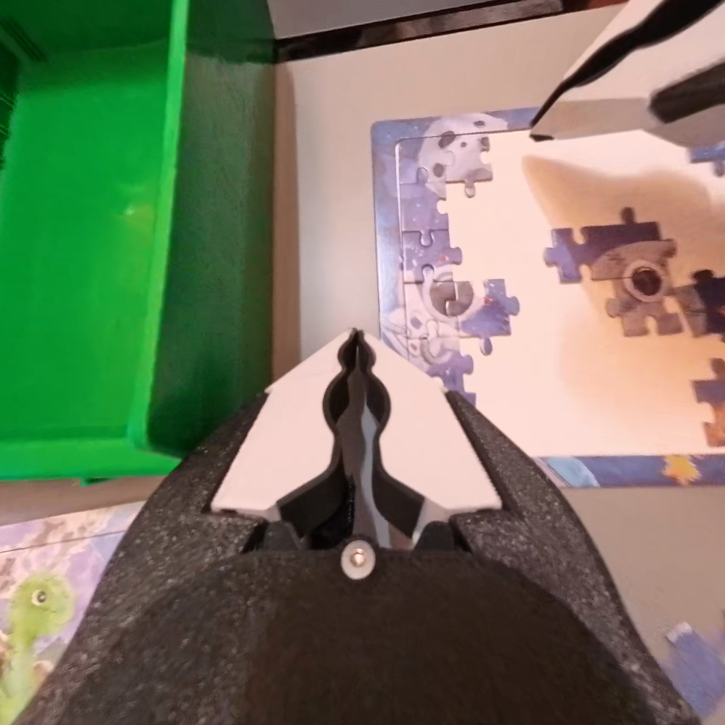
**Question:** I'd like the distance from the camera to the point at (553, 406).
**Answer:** 0.154 m

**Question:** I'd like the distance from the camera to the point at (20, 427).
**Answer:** 0.173 m

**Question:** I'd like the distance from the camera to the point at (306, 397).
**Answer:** 0.093 m

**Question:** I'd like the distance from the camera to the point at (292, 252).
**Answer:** 0.181 m

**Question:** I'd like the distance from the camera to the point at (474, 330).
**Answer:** 0.163 m

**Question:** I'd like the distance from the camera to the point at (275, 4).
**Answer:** 0.215 m

